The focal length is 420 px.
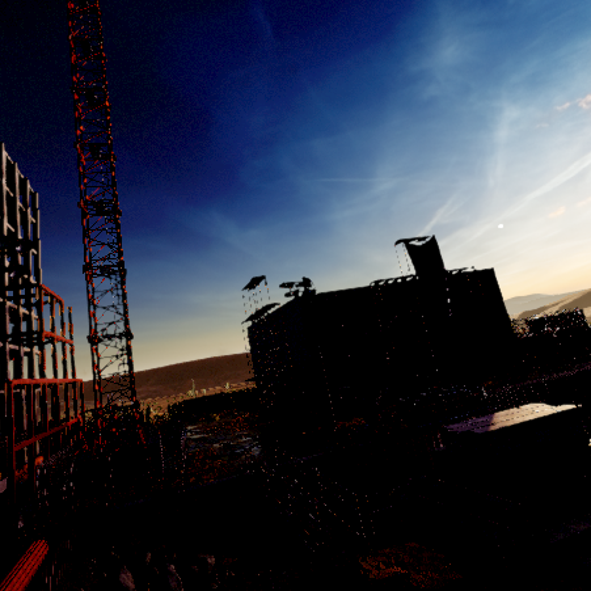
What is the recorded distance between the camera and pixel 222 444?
37103 mm

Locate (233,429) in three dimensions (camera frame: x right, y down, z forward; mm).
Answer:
(-6468, 13381, 44409)

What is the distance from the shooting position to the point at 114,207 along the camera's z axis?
100ft

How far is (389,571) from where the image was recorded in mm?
12543

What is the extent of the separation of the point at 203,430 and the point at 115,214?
2663 centimetres

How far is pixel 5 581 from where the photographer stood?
14.8 metres

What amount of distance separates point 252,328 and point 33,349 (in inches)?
1165

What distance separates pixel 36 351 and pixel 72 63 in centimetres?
3085

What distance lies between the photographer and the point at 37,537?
21044 mm

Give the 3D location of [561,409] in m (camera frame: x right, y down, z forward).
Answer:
(8.64, 3.60, 14.73)

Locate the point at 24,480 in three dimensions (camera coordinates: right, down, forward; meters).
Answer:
(-22.75, 15.19, 35.64)

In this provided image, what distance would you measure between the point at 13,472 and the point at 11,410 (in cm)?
353

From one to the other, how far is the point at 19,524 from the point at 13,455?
4.62 m

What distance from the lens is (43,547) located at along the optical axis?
58.9ft

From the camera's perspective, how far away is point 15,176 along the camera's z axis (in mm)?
42568

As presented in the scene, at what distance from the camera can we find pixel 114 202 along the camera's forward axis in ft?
100

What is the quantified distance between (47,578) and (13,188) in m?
39.3

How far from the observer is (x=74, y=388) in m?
44.9
